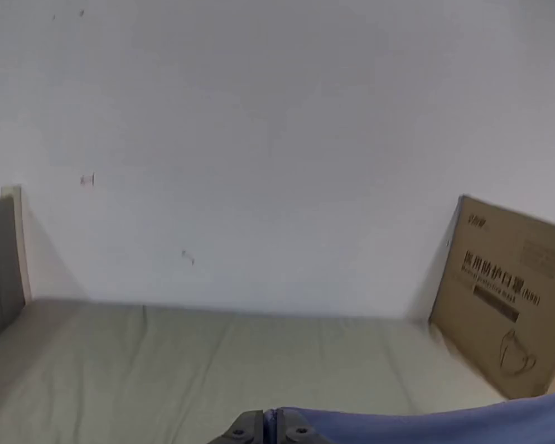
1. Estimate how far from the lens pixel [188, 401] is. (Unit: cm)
about 55.4 centimetres
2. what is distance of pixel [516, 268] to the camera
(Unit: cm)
about 76.0 centimetres
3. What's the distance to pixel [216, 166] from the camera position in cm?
about 92.2 centimetres
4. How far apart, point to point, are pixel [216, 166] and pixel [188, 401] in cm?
about 64.3 centimetres
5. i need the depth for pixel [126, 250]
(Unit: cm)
about 92.4 centimetres
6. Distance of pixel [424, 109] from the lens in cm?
about 97.6 centimetres
